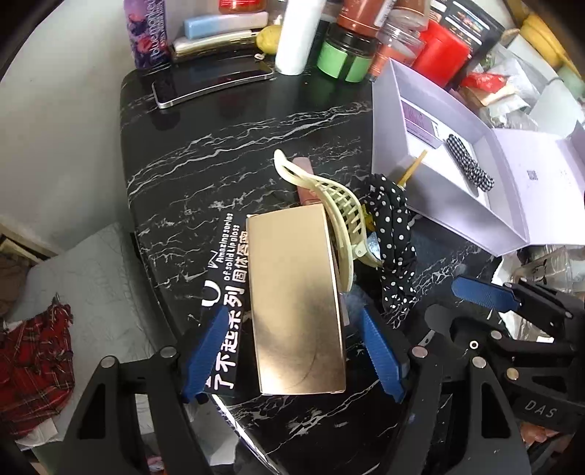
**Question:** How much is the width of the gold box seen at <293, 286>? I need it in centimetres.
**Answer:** ~4.4 centimetres.

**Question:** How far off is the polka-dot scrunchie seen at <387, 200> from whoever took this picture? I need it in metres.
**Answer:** ~0.133 metres.

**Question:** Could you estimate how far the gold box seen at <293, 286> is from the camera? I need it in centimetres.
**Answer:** ~10.9 centimetres.

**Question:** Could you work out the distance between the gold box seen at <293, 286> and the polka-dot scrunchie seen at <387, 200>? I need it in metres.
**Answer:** ~0.082 metres.

